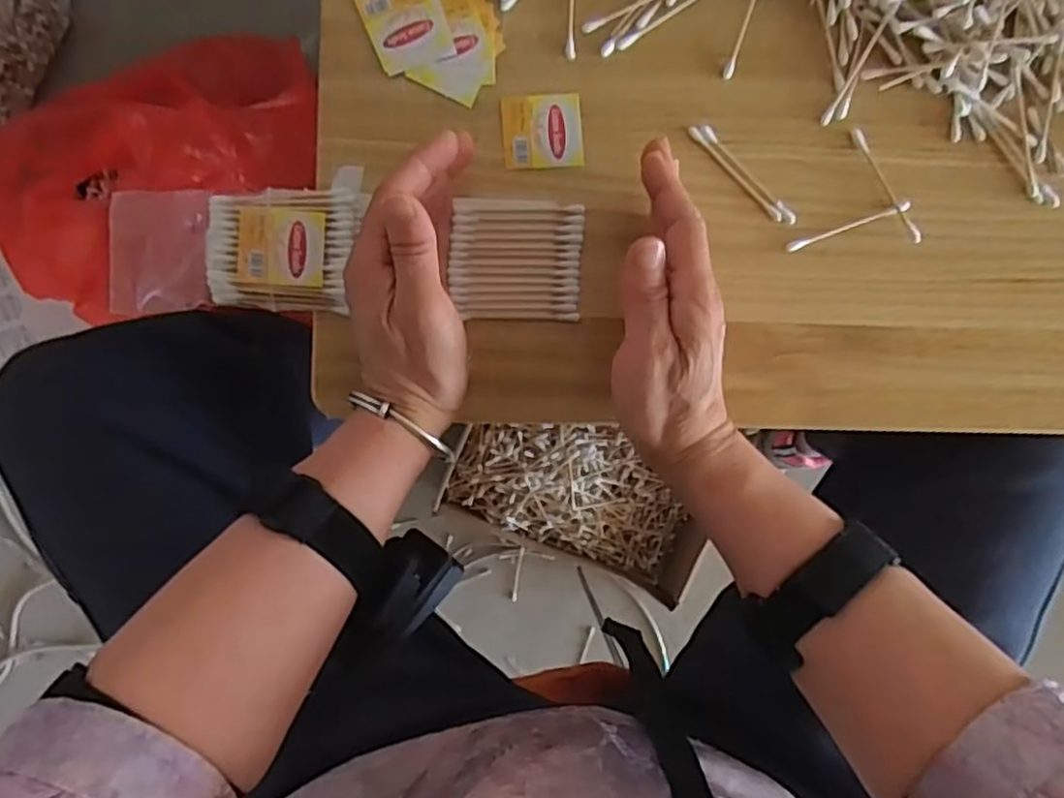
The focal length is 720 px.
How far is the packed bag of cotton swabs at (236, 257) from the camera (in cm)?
38.7
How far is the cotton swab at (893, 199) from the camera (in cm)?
40.4
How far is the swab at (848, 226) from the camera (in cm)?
40.6
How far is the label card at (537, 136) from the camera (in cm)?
40.0
